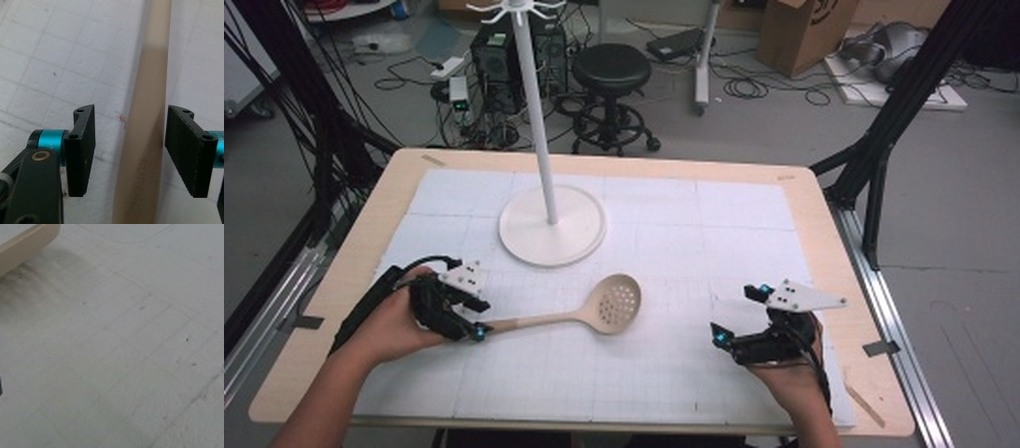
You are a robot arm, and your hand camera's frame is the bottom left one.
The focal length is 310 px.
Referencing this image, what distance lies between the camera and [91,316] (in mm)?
222

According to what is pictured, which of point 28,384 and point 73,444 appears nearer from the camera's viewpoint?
point 73,444

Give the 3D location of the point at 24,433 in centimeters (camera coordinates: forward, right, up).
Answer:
(16.6, -4.7, -5.3)

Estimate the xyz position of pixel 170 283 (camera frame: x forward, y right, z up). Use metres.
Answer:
(0.243, 0.046, 0.042)

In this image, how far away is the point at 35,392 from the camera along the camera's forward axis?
182 mm

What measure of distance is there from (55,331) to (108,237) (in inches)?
5.03

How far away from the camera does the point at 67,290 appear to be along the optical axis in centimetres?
24.3

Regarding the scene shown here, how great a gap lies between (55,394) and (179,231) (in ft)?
0.669

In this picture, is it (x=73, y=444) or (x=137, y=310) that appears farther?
(x=137, y=310)

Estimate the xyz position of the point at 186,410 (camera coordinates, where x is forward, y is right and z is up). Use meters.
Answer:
(0.169, 0.041, -0.041)

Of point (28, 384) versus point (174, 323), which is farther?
point (174, 323)

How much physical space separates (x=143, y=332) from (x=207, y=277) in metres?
0.079

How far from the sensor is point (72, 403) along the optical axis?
0.176 meters

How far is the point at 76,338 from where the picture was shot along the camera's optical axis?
21.0 centimetres

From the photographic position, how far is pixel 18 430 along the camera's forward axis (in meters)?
0.167

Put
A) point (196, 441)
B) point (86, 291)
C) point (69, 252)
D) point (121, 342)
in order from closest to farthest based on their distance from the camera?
1. point (196, 441)
2. point (121, 342)
3. point (86, 291)
4. point (69, 252)

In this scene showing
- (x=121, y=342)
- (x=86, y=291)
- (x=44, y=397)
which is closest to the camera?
(x=44, y=397)

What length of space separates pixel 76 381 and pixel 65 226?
0.194 metres

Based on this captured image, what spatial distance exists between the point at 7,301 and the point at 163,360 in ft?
0.428

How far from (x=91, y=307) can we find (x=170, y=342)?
0.065 metres

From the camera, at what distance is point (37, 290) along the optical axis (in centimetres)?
24.6

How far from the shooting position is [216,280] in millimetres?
241

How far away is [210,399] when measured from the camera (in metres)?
0.173
